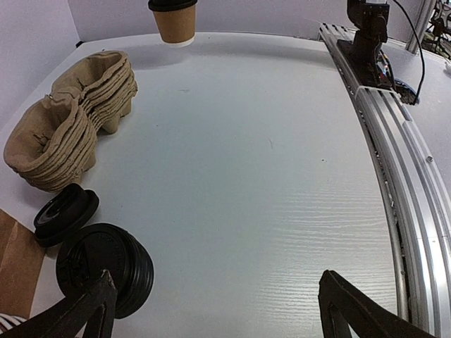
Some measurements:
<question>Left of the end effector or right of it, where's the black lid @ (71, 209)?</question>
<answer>left</answer>
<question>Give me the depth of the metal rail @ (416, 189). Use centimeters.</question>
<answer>24 centimeters</answer>
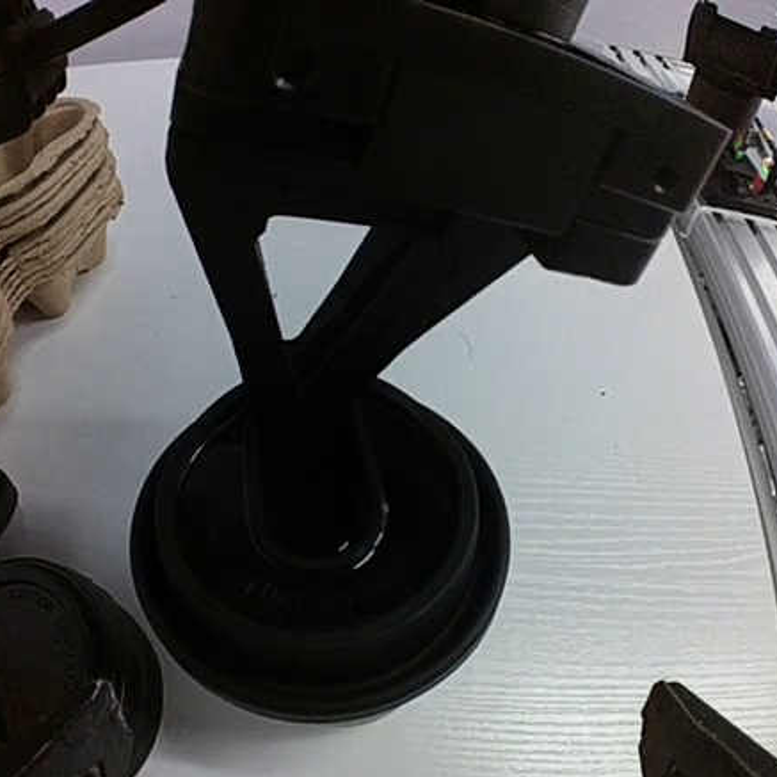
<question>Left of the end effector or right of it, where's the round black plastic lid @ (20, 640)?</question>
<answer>left</answer>
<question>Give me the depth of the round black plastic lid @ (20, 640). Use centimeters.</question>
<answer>17 centimeters</answer>
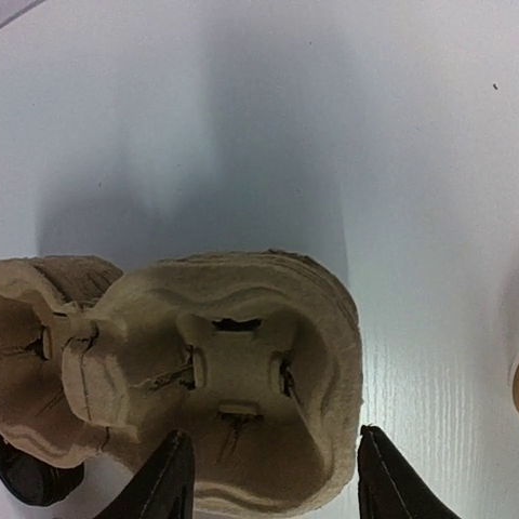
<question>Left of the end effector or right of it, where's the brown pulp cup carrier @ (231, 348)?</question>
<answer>left</answer>
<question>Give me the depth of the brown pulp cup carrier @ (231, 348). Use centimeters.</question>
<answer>16 centimeters</answer>
